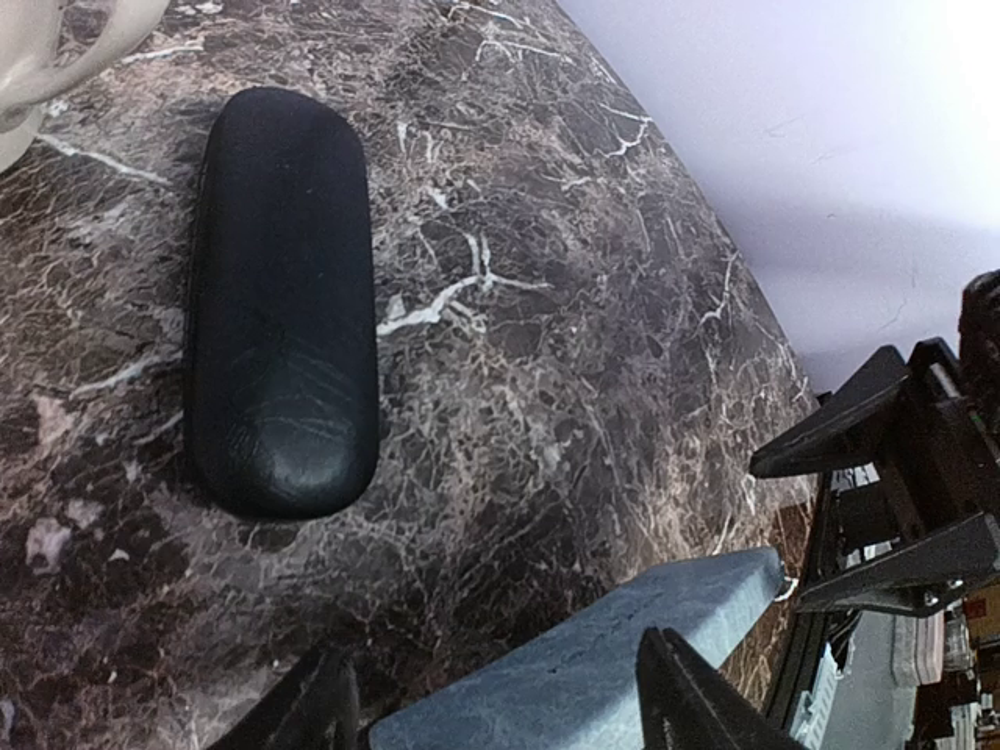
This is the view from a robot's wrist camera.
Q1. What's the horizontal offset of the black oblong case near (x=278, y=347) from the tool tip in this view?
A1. Left by 6.0 cm

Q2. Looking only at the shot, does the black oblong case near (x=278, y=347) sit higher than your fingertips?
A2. Yes

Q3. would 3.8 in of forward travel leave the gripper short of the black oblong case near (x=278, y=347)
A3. No

